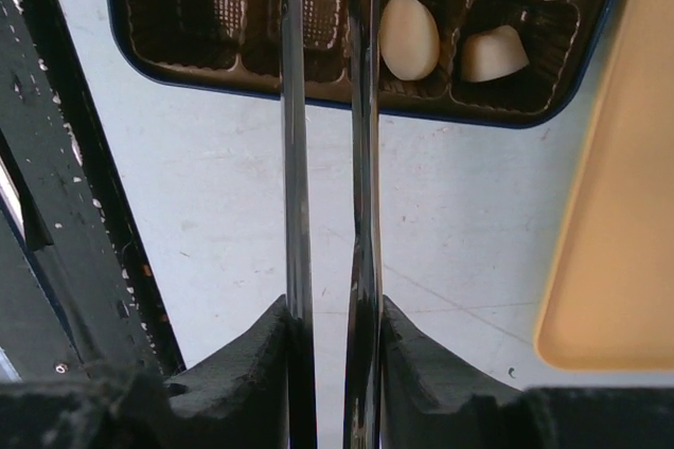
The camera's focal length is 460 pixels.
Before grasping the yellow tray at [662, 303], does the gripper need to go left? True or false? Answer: False
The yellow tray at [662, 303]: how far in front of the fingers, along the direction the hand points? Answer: Close to 8.1cm.
